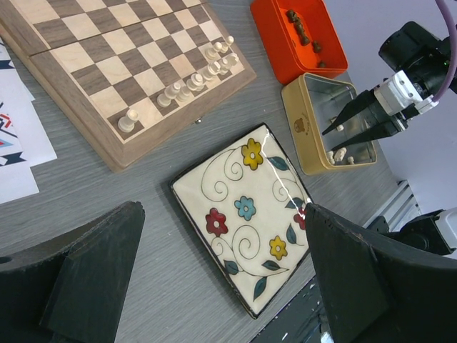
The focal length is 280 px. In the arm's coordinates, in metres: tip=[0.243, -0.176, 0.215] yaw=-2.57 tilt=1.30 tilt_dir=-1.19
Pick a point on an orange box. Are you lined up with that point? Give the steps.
Orange box: at (293, 60)
Spot straight below the gripper: (125, 243)
Offset right in the image ≈ 0.246 m
Offset up in the image ≈ 0.335 m
Image right, in the arm's axes = (cos(yaw), sin(yaw)) = (cos(-2.57), sin(-2.57)) = (-0.841, -0.541)
Image up, in the arm's axes = (-sin(yaw), cos(yaw)) = (0.541, -0.841)
Move = offset right * image right + offset up * image up = 0.246 * (-0.841, -0.541) + 0.335 * (0.541, -0.841) = (-0.026, -0.415) m
Target = tip + move = (0.243, -0.176) + (-0.026, -0.415) = (0.217, -0.591) m
Distance to move = sqrt((-0.026)^2 + (-0.415)^2) = 0.416 m
Lined up (within 0.02 m)? 0.416 >= 0.02, so no
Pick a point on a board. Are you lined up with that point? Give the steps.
Board: at (103, 56)
Spot straight below the gripper: (125, 243)
Offset right in the image ≈ -0.055 m
Offset up in the image ≈ 0.205 m
Image right, in the arm's axes = (cos(yaw), sin(yaw)) = (cos(-2.57), sin(-2.57)) = (-0.841, -0.541)
Image up, in the arm's axes = (-sin(yaw), cos(yaw)) = (0.541, -0.841)
Move = offset right * image right + offset up * image up = -0.055 * (-0.841, -0.541) + 0.205 * (0.541, -0.841) = (0.157, -0.143) m
Target = tip + move = (0.243, -0.176) + (0.157, -0.143) = (0.400, -0.319) m
Distance to move = sqrt(0.157^2 + (-0.143)^2) = 0.212 m
Lined up (within 0.02 m)? 0.212 >= 0.02, so no
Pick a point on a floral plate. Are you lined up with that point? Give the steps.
Floral plate: at (243, 198)
Spot straight below the gripper: (125, 243)
Offset right in the image ≈ 0.161 m
Offset up in the image ≈ 0.074 m
Image right, in the arm's axes = (cos(yaw), sin(yaw)) = (cos(-2.57), sin(-2.57)) = (-0.841, -0.541)
Image up, in the arm's axes = (-sin(yaw), cos(yaw)) = (0.541, -0.841)
Move = offset right * image right + offset up * image up = 0.161 * (-0.841, -0.541) + 0.074 * (0.541, -0.841) = (-0.095, -0.149) m
Target = tip + move = (0.243, -0.176) + (-0.095, -0.149) = (0.148, -0.325) m
Distance to move = sqrt((-0.095)^2 + (-0.149)^2) = 0.177 m
Lined up (within 0.02 m)? 0.177 >= 0.02, so no
